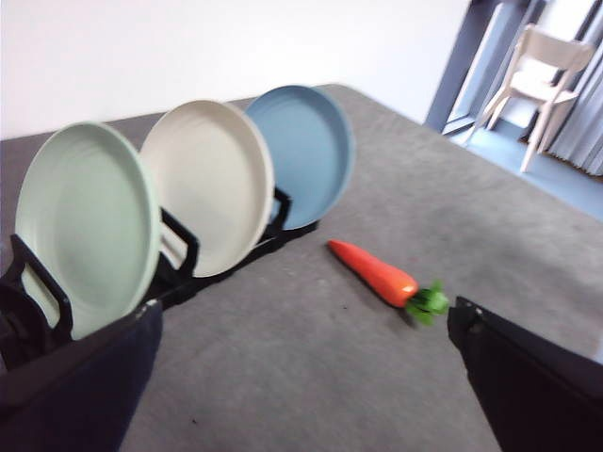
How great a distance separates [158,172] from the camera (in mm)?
524

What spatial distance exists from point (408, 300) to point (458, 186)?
393 mm

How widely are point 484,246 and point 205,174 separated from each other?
46.2 cm

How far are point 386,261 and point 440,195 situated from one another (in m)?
0.250

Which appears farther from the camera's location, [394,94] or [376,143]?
[394,94]

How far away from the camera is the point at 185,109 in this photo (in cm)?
49.4

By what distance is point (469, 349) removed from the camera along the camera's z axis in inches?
3.94

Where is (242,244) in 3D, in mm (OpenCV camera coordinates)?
(-70, 19, 455)

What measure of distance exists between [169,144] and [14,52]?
276 millimetres

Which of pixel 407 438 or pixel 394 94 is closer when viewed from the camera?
pixel 407 438

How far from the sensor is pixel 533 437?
0.239ft

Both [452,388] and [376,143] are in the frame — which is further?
[376,143]

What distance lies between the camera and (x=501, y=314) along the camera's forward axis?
580mm

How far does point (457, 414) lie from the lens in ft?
0.312

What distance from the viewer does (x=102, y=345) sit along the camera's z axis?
82 millimetres

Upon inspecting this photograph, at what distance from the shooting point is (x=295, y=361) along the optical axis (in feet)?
1.467

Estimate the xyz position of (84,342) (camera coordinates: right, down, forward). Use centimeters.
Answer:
(-4.3, 2.2, 8.2)

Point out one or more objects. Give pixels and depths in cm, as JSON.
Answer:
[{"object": "green plate", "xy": [85, 227], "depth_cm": 42.6}, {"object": "carrot", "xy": [378, 274], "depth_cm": 54.9}]
